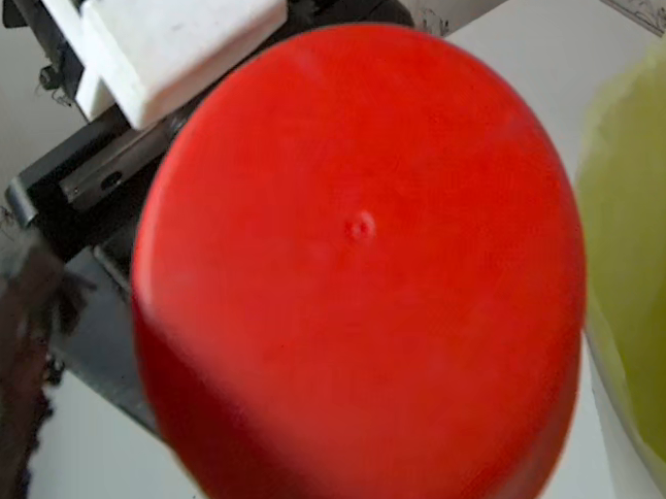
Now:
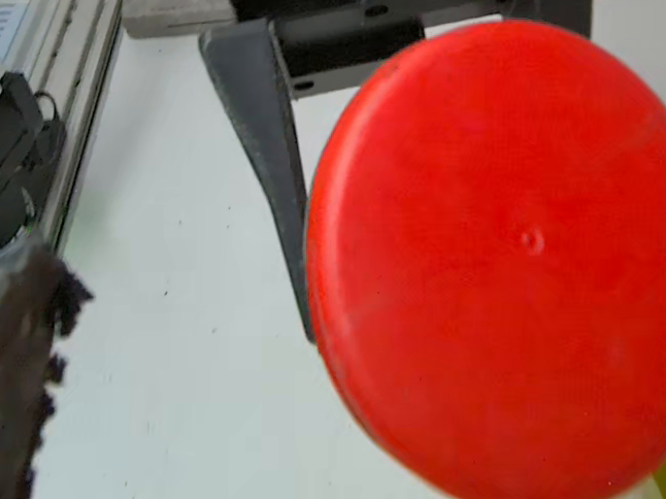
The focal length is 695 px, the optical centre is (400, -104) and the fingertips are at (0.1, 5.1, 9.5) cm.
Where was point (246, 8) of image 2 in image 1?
[68, 248]
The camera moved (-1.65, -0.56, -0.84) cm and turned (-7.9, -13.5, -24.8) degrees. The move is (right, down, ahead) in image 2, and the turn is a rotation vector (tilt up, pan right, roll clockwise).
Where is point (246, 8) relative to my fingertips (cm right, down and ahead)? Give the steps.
In image 1: (68, 248)
Lens distortion: small, but non-square pixels can throw off triangulation
Depth: about 21.9 cm
Right of the camera: about -4.8 cm
Down from the camera: about 3.3 cm
From the fingertips = (right, down, depth) - fingertips = (-4.8, 3.3, 21.9) - (0.1, 5.1, 9.5) = (-4.9, -1.8, 12.4) cm
Between the fingers? no
